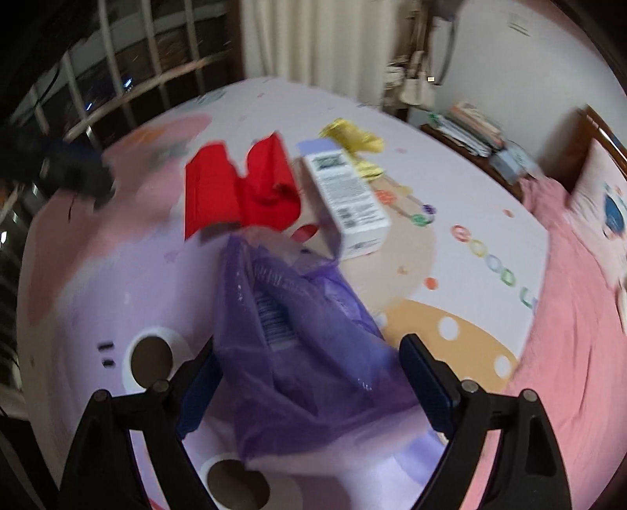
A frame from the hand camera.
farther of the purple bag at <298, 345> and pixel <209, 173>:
pixel <209, 173>
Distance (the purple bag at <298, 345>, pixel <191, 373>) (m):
0.047
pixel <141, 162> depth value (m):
0.256
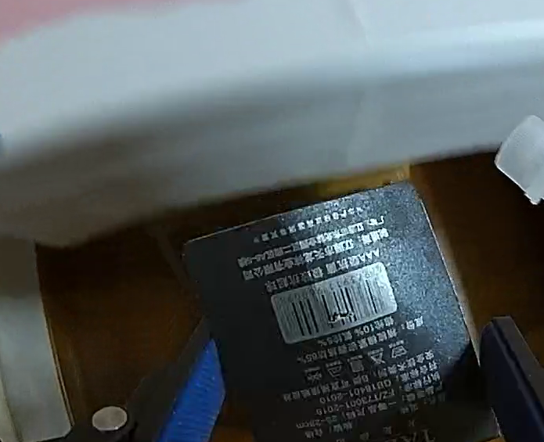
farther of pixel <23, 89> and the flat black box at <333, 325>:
pixel <23, 89>
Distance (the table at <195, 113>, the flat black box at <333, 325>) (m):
0.130
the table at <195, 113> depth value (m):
0.204
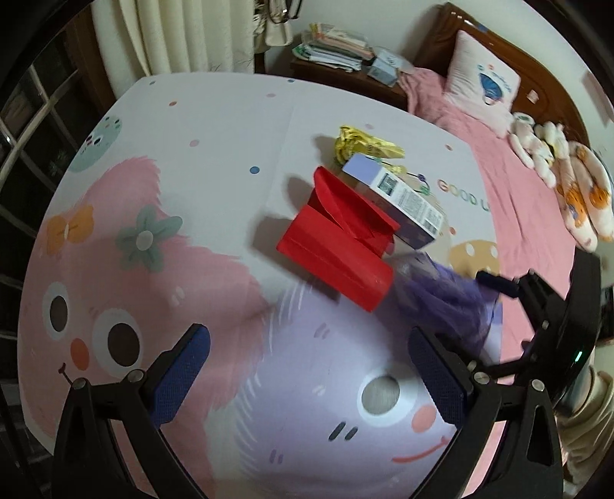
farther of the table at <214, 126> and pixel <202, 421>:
table at <214, 126>
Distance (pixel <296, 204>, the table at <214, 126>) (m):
0.156
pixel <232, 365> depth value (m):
0.177
